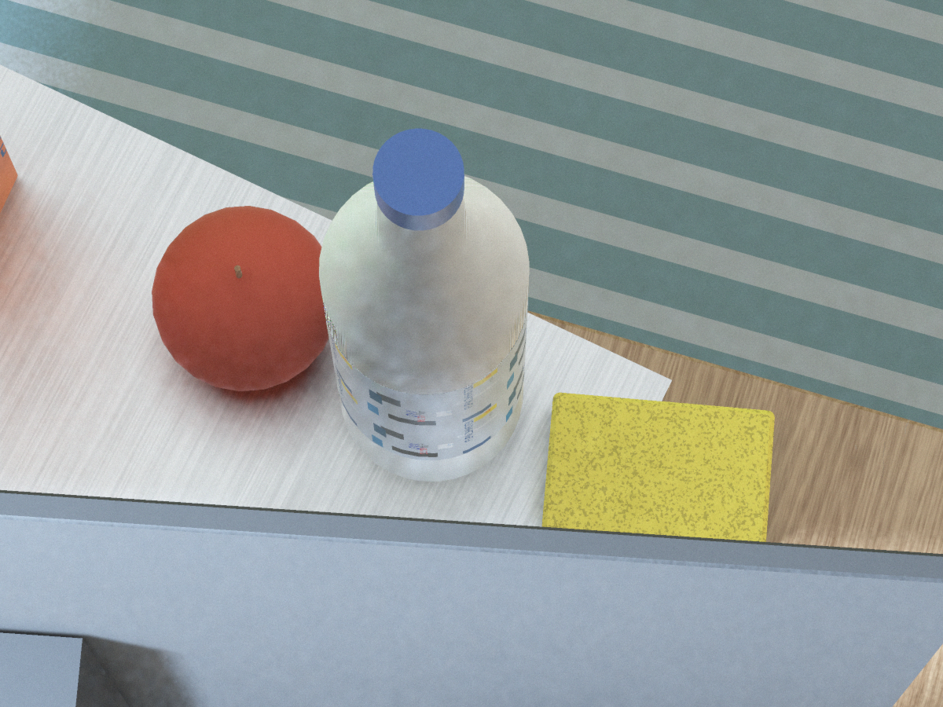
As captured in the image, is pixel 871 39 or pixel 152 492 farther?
pixel 871 39

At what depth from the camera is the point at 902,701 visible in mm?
1355

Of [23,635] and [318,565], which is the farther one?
[23,635]

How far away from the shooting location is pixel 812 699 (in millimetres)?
1105

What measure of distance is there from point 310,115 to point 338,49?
0.053 metres

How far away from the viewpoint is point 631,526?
1.347 m

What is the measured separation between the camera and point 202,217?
1353 millimetres

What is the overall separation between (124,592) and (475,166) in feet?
4.540

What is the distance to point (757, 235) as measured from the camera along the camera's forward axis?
2351 mm

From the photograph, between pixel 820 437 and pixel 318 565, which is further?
pixel 820 437

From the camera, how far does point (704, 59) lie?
238.4 cm

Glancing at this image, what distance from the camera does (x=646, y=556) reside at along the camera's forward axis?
89.9 cm

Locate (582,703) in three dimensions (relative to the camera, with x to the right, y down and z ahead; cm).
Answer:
(3.8, 12.0, 114.8)

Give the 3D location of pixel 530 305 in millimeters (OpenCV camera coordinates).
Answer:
(41, -34, 2339)

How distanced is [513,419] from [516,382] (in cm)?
5.6

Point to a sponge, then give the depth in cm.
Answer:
(658, 467), 135.3 cm

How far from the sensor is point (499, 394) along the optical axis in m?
1.282

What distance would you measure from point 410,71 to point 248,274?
106.9 centimetres
